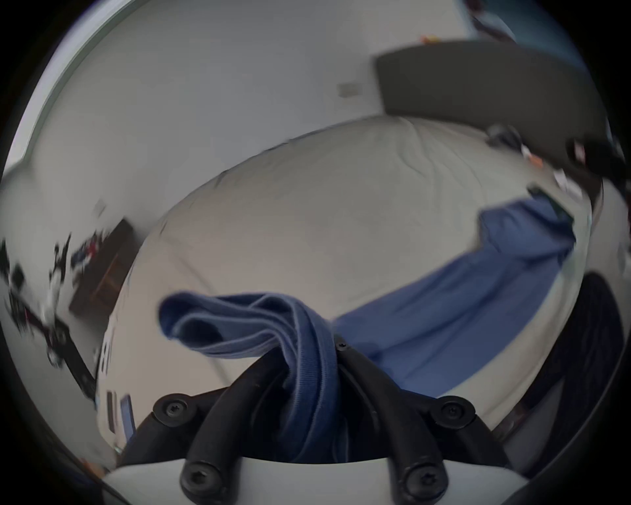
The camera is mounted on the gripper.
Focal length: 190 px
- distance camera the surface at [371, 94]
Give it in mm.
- 1031mm
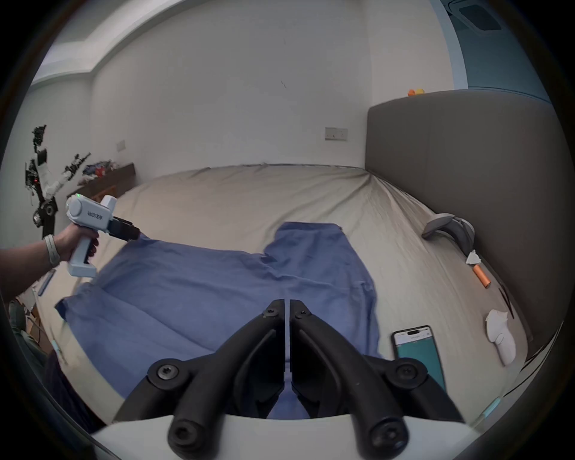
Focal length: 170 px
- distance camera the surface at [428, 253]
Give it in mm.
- 324mm
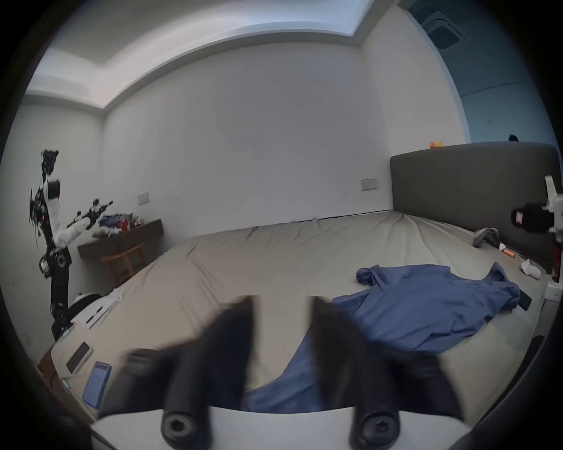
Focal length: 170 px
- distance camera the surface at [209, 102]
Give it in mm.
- 1118mm
